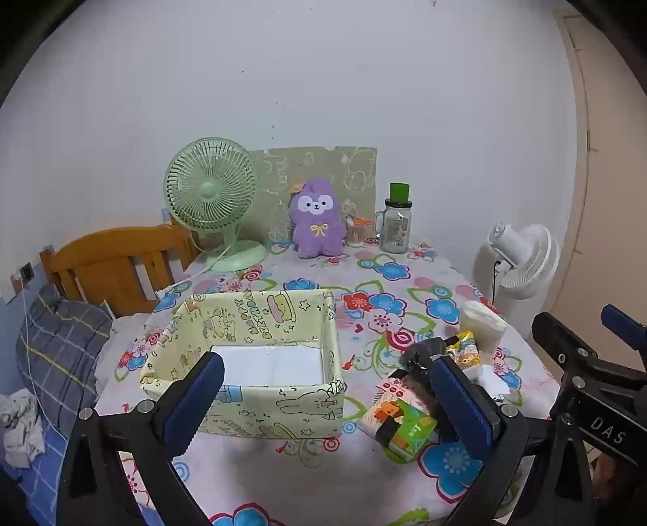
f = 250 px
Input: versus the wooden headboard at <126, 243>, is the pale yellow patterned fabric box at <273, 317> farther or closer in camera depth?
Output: Closer.
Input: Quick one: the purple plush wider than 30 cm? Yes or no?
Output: No.
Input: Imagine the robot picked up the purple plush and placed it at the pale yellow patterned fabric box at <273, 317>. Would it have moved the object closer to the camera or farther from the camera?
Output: Closer.
